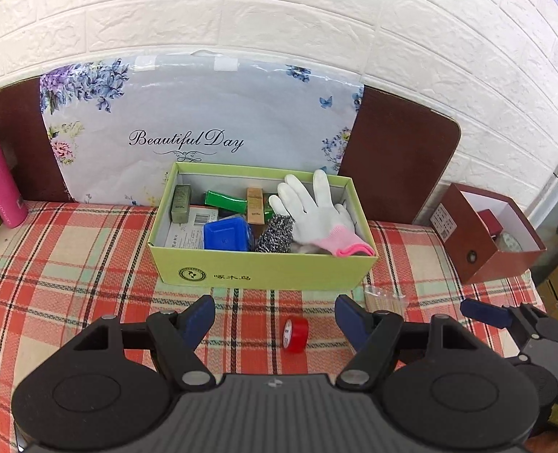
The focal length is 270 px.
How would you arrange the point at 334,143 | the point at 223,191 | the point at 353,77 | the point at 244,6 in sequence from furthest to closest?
the point at 223,191 > the point at 334,143 > the point at 353,77 > the point at 244,6

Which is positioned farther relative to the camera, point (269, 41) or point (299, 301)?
point (299, 301)

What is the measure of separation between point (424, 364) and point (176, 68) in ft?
1.189

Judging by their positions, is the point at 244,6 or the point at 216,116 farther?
the point at 216,116

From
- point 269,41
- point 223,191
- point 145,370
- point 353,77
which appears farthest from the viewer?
point 223,191

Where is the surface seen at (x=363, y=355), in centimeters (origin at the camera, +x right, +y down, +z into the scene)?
(2.4, 3.7, 6.9)

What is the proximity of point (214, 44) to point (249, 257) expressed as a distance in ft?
0.894

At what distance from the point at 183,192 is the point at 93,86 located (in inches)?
8.34

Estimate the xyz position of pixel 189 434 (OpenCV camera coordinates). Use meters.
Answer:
(-0.018, 0.041, 0.039)

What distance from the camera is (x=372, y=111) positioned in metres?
0.345

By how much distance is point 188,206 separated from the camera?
361mm

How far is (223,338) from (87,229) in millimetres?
291

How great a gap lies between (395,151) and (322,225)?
0.179 metres

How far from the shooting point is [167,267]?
0.303 meters

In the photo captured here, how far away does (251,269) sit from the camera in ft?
1.039

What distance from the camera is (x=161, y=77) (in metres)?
0.282

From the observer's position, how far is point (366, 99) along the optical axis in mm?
331

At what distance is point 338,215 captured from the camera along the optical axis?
14.80 inches

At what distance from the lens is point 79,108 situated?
0.917 ft

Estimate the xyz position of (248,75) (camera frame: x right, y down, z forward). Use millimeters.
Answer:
(-37, -189, 298)

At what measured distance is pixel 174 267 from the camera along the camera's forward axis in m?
0.304

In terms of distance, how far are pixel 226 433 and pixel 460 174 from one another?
0.595 m

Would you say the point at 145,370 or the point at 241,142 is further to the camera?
the point at 241,142
